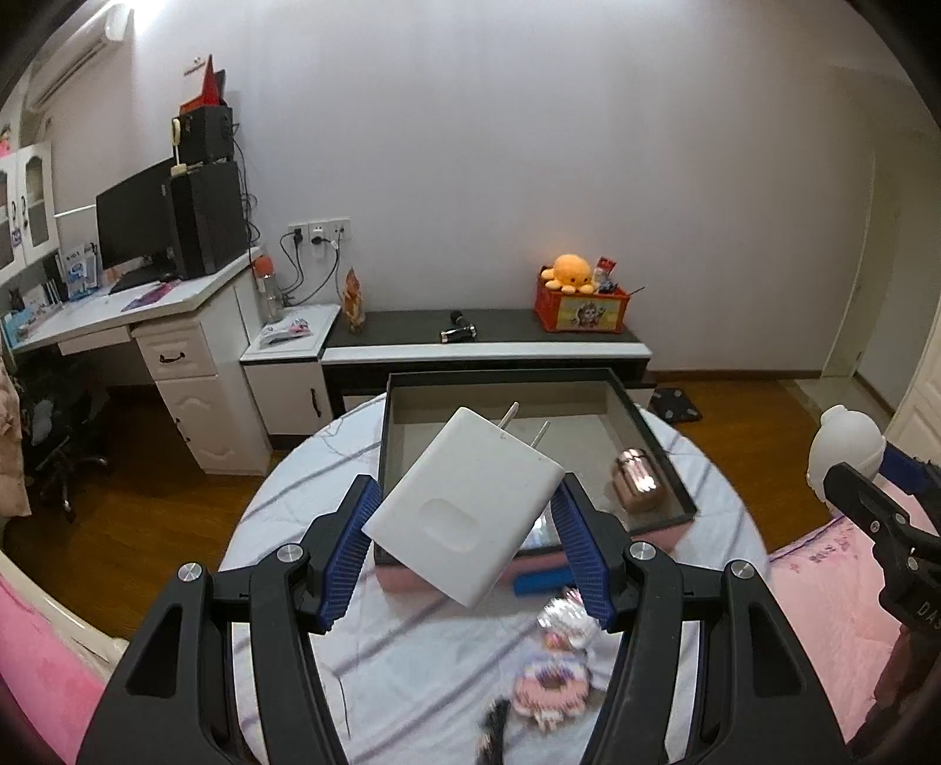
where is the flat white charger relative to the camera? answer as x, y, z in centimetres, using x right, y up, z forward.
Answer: (0.1, -3.3, 9.2)
